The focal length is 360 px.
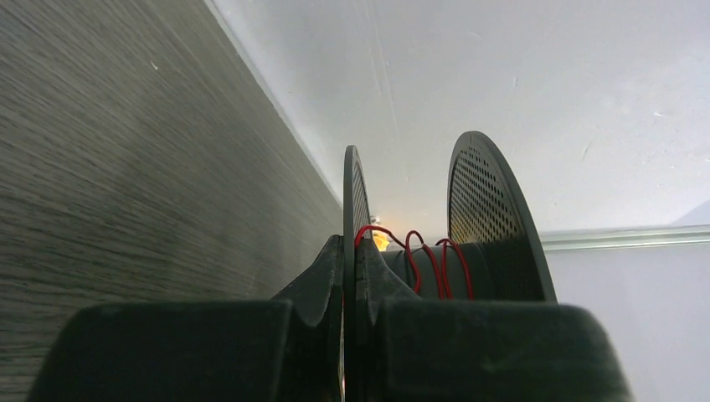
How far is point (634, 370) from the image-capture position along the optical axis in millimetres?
664

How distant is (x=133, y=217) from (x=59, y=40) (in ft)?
0.228

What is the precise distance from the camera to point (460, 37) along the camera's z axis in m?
0.296

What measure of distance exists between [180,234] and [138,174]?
0.122 feet

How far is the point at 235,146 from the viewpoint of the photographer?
0.794 ft

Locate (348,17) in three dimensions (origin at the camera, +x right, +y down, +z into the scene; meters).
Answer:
(-0.005, -0.144, 0.278)

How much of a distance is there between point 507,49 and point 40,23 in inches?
12.28

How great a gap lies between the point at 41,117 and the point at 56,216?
0.033m

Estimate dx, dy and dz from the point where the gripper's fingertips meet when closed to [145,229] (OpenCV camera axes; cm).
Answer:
(-9.0, -0.6, 0.9)

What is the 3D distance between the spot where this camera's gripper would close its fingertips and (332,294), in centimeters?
6.2

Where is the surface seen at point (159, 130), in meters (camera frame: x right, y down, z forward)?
(-0.094, -0.035, 0.173)

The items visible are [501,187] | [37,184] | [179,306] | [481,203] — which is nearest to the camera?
[179,306]

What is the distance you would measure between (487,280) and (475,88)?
0.252 metres

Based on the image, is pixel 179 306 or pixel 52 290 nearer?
pixel 179 306

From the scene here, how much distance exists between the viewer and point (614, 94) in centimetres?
36.1

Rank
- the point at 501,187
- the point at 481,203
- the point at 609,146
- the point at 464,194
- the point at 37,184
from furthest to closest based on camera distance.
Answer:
the point at 609,146 > the point at 464,194 > the point at 481,203 > the point at 501,187 > the point at 37,184

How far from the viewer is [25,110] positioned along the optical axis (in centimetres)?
11.4

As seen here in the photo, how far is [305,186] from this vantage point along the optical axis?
14.78 inches

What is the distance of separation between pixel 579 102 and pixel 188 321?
437mm

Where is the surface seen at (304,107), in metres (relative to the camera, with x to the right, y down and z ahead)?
(-0.052, -0.099, 0.374)

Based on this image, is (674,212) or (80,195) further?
(674,212)

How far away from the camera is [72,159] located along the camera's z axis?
128 millimetres

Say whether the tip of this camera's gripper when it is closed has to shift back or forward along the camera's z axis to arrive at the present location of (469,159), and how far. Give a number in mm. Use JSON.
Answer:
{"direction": "forward", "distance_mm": 34}

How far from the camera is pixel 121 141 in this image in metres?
0.150

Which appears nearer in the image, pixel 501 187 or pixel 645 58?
pixel 501 187

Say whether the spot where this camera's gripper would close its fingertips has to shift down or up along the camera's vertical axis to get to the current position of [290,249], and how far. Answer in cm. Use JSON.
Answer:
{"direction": "down", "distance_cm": 2.3}

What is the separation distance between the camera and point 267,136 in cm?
29.3
